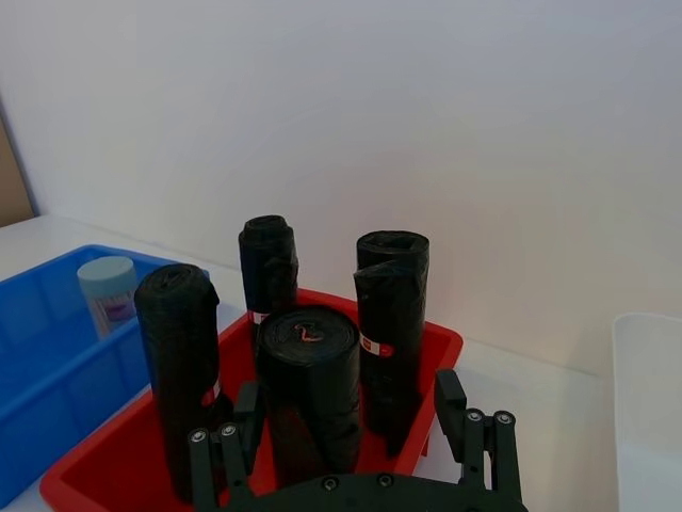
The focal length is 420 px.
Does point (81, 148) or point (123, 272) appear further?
point (81, 148)

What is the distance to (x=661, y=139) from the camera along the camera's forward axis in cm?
30.5

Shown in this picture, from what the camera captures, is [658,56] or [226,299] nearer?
[658,56]

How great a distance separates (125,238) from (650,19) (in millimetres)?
680

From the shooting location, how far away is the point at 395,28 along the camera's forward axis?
1.188 ft

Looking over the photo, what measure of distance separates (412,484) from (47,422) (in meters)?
0.293

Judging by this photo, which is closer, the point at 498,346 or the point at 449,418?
the point at 449,418

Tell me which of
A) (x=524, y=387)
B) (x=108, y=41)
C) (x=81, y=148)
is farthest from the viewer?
(x=81, y=148)

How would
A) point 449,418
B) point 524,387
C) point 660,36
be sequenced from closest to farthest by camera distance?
point 449,418 → point 660,36 → point 524,387

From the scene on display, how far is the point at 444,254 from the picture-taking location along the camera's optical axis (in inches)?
16.67

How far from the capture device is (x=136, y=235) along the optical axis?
0.652 meters

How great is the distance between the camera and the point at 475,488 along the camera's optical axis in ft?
0.367

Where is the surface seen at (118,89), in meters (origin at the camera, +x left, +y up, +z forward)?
(0.288, 0.218, 0.543)

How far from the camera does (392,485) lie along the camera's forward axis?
0.113 m

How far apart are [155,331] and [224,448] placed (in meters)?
0.102

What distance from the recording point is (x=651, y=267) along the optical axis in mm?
340

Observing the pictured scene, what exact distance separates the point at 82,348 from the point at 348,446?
0.357m

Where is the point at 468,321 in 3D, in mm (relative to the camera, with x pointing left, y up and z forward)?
(-136, -69, 441)

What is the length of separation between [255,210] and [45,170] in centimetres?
43.8

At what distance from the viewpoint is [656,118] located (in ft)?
0.990

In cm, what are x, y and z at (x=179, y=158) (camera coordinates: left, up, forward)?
(20.7, 12.7, 54.3)

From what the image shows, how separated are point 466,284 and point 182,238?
40.0cm

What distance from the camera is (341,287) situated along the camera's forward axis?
50.5cm
